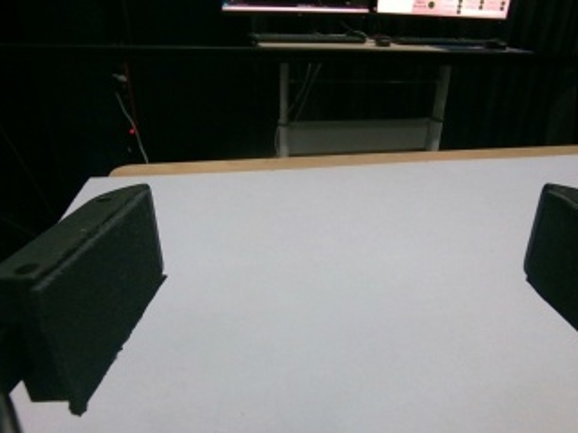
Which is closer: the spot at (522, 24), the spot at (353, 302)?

The spot at (353, 302)

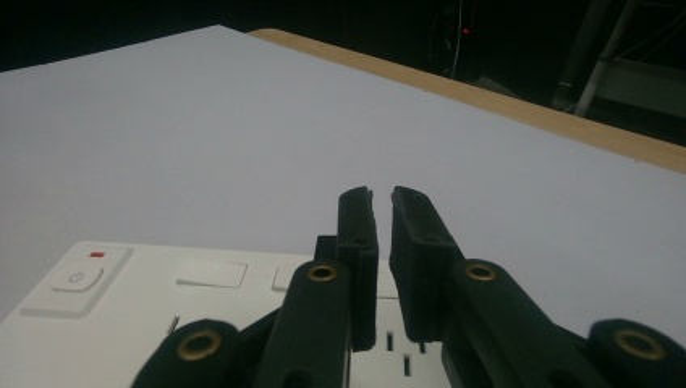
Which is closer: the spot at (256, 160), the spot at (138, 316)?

The spot at (138, 316)

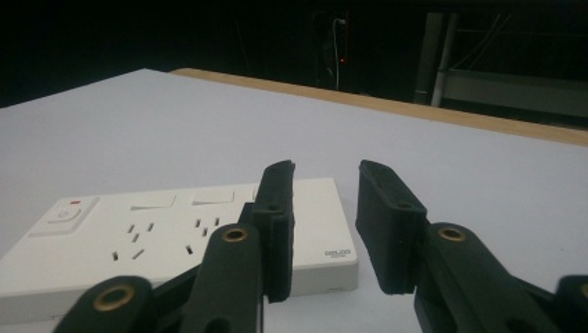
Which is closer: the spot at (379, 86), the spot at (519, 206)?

The spot at (519, 206)

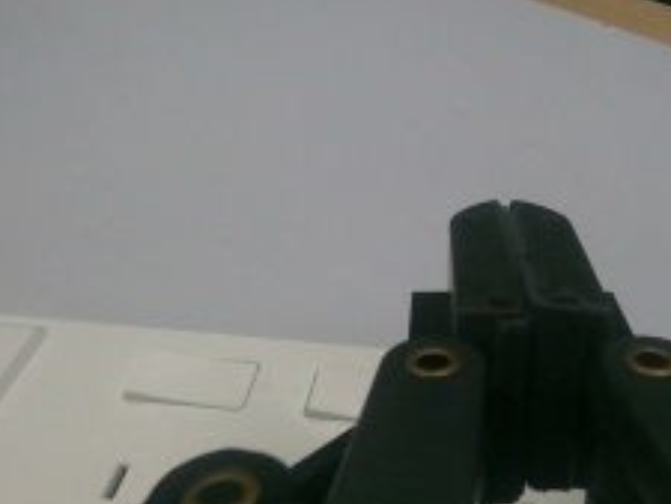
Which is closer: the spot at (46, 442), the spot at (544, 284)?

The spot at (544, 284)

